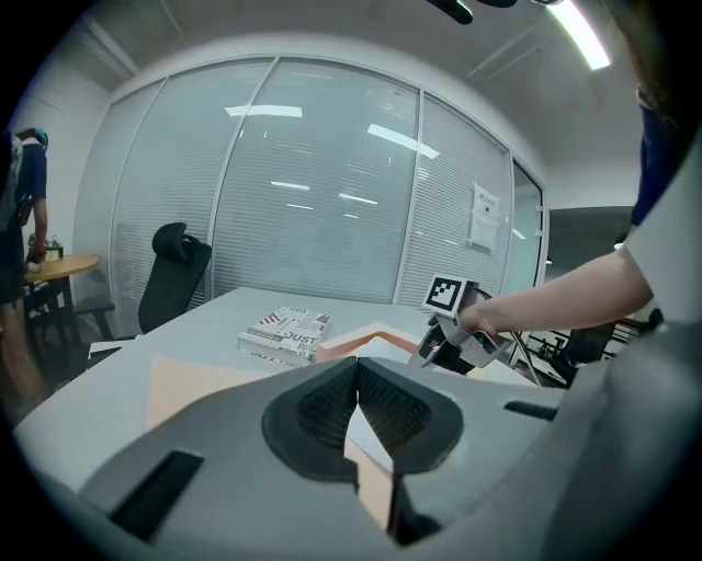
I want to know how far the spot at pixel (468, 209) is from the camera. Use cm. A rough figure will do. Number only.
101
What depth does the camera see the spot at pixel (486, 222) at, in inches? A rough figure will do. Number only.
42
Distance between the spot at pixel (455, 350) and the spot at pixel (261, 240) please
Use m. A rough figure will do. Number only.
0.92
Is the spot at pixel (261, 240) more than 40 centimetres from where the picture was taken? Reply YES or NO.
YES
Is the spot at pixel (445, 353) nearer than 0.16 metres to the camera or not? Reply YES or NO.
NO
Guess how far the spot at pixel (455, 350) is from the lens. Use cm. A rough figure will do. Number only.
25
